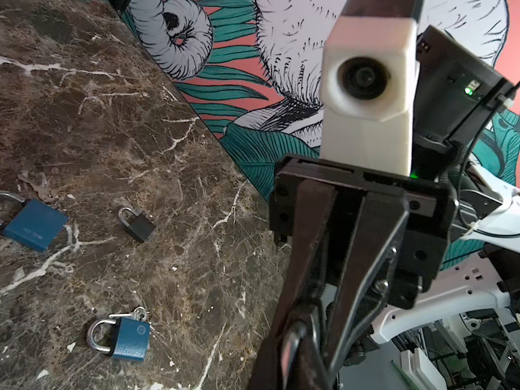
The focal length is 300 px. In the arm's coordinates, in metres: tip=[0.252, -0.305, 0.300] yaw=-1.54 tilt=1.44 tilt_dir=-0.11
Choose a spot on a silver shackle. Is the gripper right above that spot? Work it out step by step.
Silver shackle: at (294, 341)
Where the gripper would land: below the picture
Error right in the picture ≈ -0.004 m
Error up in the picture ≈ -0.001 m
Picture right, in the arm's axes = (cos(yaw), sin(yaw)) = (cos(-1.54), sin(-1.54)) = (0.031, -1.000)
Picture up, in the arm's axes = (-sin(yaw), cos(yaw)) = (1.000, 0.031)
Move = error right · picture right + error up · picture up = -0.004 · (0.031, -1.000) + (-0.001) · (1.000, 0.031) = (-0.001, 0.004) m
Goal = tip + move = (0.252, -0.305) + (-0.001, 0.004) = (0.251, -0.301) m
Distance to move = √((-0.001)² + 0.004²) = 0.004 m
Lined up (within 0.02 m)? 0.004 < 0.02, so yes
